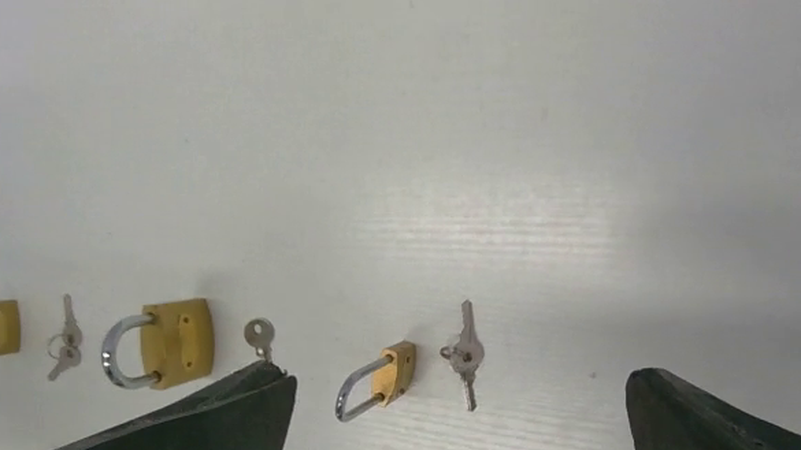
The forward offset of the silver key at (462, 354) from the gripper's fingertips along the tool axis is 0.098 m.
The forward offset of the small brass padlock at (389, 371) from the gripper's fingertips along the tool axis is 0.084 m.
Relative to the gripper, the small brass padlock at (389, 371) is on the left.
